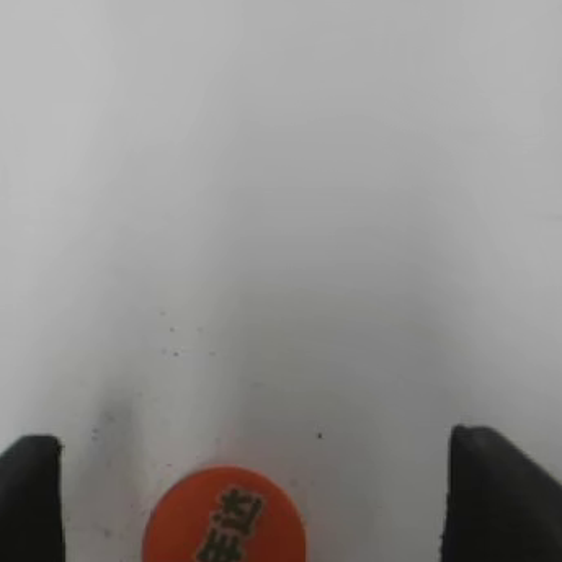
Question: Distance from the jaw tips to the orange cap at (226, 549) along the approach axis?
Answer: 1.0 cm

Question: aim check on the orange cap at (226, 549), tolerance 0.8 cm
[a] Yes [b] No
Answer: b

